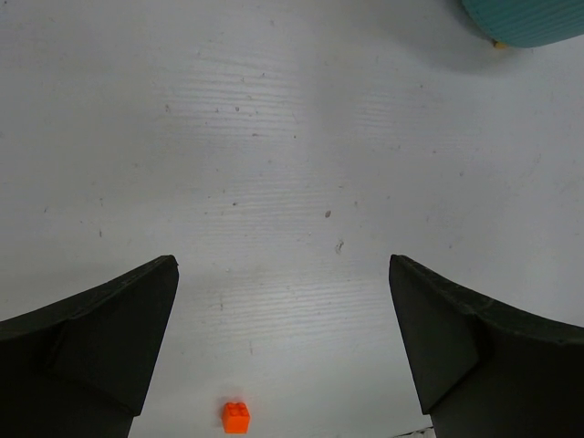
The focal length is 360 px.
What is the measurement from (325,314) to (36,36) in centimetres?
25.5

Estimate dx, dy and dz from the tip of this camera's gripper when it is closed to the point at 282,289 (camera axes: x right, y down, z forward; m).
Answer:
(-0.003, 0.032, 0.115)

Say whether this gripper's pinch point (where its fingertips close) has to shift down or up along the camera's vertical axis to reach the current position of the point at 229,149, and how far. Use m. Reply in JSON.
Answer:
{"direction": "up", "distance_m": 0.066}

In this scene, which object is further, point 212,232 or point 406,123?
point 406,123

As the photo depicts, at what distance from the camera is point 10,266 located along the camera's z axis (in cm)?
20.5

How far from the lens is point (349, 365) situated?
0.29 metres

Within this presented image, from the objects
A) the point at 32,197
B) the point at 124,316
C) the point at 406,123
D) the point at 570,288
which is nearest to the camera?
the point at 124,316

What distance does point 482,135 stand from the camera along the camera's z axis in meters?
0.31

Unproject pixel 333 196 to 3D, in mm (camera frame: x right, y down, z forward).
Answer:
(29, -21, 268)

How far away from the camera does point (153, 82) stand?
0.712 feet

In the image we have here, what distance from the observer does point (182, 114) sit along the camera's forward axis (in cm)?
22.5

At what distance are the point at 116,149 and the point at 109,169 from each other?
0.51 inches

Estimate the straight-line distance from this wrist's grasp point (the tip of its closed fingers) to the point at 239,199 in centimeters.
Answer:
10.6

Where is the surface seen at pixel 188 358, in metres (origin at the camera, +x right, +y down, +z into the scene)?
(-0.074, 0.093, 0.248)

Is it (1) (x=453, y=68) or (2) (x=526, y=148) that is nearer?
(1) (x=453, y=68)

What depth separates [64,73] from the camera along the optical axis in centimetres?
20.1

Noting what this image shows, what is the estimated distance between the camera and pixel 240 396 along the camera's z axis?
265 mm

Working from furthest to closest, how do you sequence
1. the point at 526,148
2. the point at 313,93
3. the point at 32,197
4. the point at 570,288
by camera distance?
the point at 570,288
the point at 526,148
the point at 313,93
the point at 32,197

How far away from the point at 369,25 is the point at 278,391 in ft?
0.93

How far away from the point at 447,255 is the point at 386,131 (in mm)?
124

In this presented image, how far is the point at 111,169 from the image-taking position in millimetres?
216

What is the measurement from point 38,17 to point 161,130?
0.276 ft

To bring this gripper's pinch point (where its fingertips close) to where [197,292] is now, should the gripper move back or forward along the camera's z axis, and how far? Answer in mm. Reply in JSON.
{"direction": "forward", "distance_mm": 94}

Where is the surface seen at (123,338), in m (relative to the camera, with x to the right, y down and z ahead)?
(-0.051, 0.034, 0.106)

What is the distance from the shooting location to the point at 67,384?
8.1 centimetres

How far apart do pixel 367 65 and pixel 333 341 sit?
0.21m

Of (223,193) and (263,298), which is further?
(263,298)
